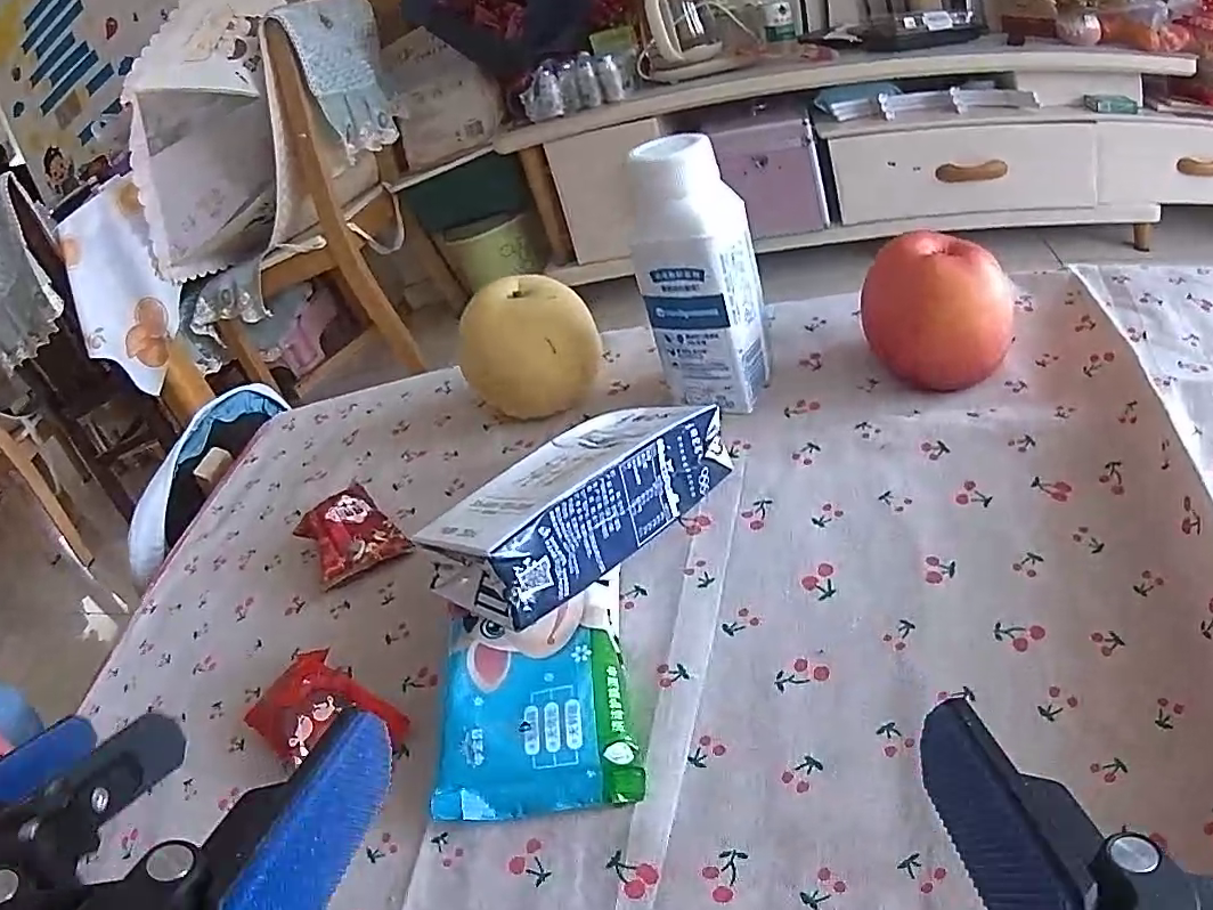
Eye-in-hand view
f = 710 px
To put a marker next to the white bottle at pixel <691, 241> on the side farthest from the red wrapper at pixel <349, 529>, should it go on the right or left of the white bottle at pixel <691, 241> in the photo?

Right

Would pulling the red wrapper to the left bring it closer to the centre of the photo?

No

